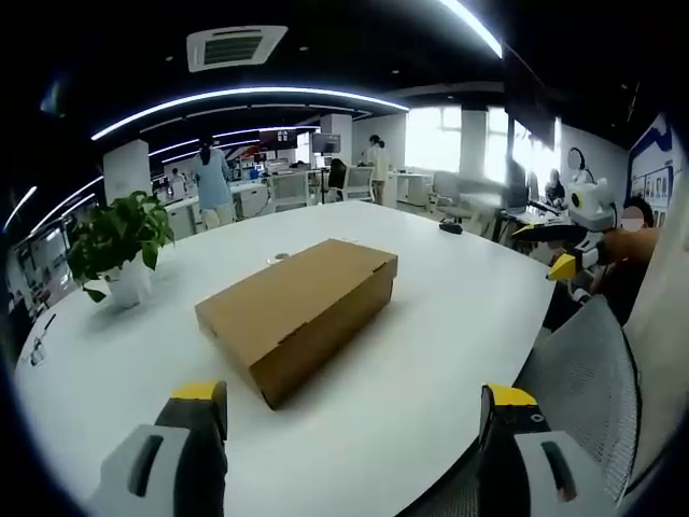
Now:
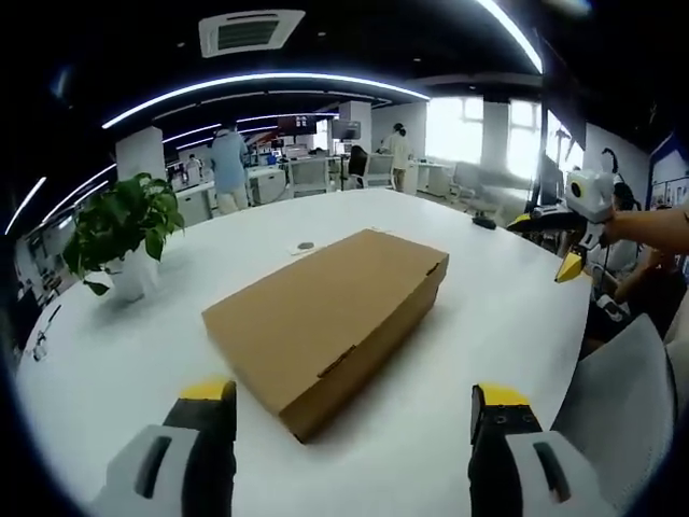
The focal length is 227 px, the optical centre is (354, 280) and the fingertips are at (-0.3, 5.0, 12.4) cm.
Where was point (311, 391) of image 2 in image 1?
[273, 355]
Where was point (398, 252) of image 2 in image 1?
[353, 256]
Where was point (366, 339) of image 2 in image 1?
[316, 320]
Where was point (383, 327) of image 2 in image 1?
[334, 314]
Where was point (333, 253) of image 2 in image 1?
[298, 260]
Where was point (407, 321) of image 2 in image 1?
[360, 311]
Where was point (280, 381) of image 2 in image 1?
[251, 347]
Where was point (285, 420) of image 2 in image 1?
[254, 376]
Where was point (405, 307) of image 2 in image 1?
[353, 298]
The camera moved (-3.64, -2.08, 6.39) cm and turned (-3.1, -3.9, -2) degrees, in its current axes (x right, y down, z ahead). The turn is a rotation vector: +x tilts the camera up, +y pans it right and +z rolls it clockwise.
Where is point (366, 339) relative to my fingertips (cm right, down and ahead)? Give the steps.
In image 1: (316, 320)
Lens distortion: small
With the camera's turn undone = (316, 320) rotated by (3.1, 3.9, 2) degrees = (331, 306)
Disparity in x = 331 - 366 = -35 px
Pixels from centre = 331 - 354 = -23 px
Depth = (focal length * move right - pixels from centre * move ahead) / disparity = (227 * (-3.64) - (-23) * 6.39) / (-35) = (-826.28 - (-146.97)) / (-35) = -679.31 / (-35) = 19.4 cm
Right of the camera = (x - centre x) * depth / focal length = (366 - 354) * 19.4 / 227 = 1.0 cm
Down from the camera = (y - centre y) * depth / focal length = (339 - 280) * 19.4 / 227 = 5.0 cm
Offset = (right, down, depth) - fingertips = (1.0, 5.0, 19.4) - (-0.3, 5.0, 12.4) = (1.3, 0.0, 7.0) cm
Between the fingers? no
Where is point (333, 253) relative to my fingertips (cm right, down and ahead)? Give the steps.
In image 1: (298, 260)
Lens distortion: too large to triangulate
Estimated depth ≈ 31.6 cm
Right of the camera = (x - centre x) * depth / focal length = (333 - 354) * 31.6 / 227 = -2.9 cm
Down from the camera = (y - centre y) * depth / focal length = (253 - 280) * 31.6 / 227 = -3.8 cm
Offset = (right, down, depth) - fingertips = (-2.9, -3.8, 31.6) - (-0.3, 5.0, 12.4) = (-2.6, -8.8, 19.2) cm
Between the fingers? no
